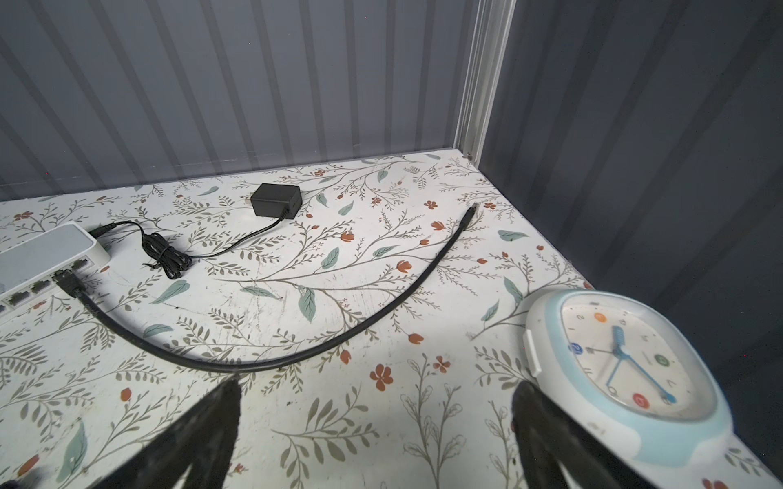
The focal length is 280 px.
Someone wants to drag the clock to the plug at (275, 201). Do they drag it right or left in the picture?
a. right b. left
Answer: b. left
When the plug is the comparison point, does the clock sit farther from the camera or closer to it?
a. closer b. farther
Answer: a. closer
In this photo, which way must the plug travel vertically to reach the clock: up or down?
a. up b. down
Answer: b. down
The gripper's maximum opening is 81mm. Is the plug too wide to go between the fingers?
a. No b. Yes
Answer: a. No
